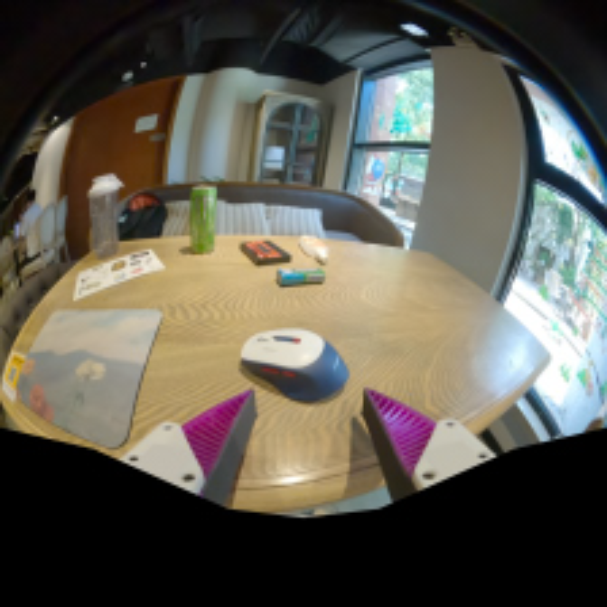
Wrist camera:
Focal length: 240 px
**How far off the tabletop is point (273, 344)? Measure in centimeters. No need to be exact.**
3 cm

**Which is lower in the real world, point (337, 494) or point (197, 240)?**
point (337, 494)

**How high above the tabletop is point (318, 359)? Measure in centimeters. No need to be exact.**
4 cm

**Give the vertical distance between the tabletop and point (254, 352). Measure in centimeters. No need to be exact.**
2 cm

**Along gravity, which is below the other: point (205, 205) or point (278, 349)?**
point (278, 349)

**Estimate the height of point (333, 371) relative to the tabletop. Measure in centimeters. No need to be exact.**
3 cm

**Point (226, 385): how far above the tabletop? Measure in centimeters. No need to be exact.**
0 cm

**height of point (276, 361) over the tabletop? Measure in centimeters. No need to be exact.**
3 cm

